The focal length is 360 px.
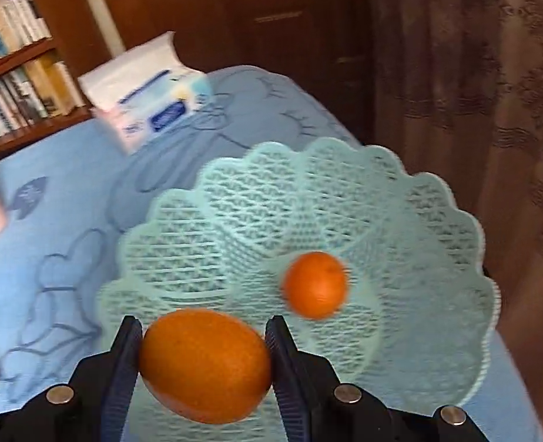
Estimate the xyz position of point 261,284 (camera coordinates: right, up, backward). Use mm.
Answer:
(-6, -42, -240)

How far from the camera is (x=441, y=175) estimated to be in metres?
0.793

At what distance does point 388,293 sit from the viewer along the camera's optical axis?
217mm

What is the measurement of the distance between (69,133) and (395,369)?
50.3 centimetres

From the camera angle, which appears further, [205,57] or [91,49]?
[205,57]

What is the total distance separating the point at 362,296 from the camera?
221 millimetres

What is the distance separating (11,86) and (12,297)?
3.389 ft

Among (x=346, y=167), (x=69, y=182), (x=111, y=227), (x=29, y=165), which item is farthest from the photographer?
(x=29, y=165)

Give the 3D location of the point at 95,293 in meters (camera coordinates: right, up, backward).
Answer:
(-0.136, -0.057, -0.254)

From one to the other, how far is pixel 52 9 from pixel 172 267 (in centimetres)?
93.6

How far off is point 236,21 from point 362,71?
42.7 centimetres

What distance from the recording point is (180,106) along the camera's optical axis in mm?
391

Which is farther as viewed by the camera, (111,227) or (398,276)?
(111,227)

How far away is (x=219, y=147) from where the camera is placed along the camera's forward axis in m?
0.355

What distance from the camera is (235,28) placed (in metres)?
0.993

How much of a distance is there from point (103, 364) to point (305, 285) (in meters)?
0.131

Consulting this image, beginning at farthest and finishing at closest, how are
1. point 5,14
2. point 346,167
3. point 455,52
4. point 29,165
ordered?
1. point 5,14
2. point 455,52
3. point 29,165
4. point 346,167

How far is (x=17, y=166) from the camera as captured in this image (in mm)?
431

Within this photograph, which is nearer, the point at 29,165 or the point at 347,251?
the point at 347,251

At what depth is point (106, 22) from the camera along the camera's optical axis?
94.8 centimetres

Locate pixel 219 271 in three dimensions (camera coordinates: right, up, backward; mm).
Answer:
(-35, -35, -246)

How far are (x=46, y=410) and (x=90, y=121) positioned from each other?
500 mm

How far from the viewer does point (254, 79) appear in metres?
0.449
